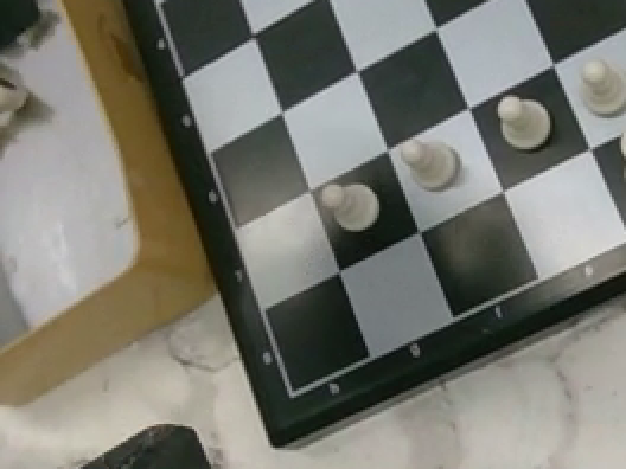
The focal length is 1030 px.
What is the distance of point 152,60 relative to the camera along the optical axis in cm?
40.8

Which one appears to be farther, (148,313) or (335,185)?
(148,313)

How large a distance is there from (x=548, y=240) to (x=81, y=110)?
20.6 cm

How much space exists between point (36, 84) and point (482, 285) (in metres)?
0.22

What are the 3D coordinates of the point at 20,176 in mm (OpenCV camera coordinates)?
(-115, -22, 446)

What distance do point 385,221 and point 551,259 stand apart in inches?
2.35

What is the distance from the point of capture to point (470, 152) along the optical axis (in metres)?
0.34

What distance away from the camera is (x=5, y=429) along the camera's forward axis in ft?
1.41

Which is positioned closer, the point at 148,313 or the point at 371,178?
the point at 371,178

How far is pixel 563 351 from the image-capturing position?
332mm

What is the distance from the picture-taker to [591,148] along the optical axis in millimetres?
323

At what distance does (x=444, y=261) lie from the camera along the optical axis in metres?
0.34

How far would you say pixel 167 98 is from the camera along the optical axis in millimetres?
402

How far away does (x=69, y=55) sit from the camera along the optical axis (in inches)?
17.53

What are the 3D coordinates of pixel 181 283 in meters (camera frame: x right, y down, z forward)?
(-0.044, 0.018, 0.377)

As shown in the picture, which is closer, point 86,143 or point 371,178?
point 371,178

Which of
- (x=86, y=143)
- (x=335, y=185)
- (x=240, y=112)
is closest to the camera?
(x=335, y=185)

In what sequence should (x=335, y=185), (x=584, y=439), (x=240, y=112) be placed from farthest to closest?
1. (x=240, y=112)
2. (x=335, y=185)
3. (x=584, y=439)

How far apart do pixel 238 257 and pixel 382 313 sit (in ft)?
0.20

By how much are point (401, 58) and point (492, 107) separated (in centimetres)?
3.8

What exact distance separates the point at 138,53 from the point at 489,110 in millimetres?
143

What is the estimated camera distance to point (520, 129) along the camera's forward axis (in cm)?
32.6

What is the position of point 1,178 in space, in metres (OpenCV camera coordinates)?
(-0.124, -0.021, 0.450)
